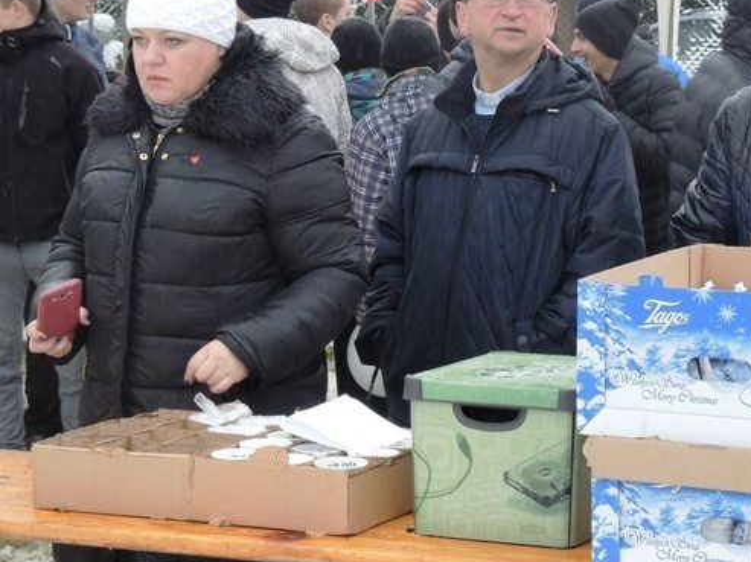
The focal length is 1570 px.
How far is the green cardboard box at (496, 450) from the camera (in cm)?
250.6
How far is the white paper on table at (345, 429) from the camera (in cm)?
275.4
